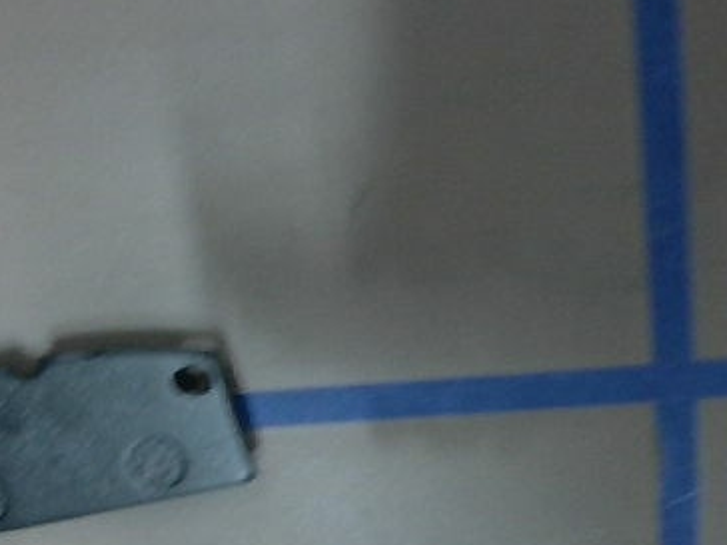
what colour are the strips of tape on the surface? blue
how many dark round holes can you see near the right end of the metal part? just one
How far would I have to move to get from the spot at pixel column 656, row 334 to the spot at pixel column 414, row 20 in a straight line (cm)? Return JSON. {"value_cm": 9.2}
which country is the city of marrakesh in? marrakesh is in morocco.
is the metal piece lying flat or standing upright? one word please flat
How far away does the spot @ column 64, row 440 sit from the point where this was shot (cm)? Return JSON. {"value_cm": 21.6}
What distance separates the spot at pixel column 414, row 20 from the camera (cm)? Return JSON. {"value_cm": 20.4}
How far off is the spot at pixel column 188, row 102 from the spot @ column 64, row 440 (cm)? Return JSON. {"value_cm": 8.4}
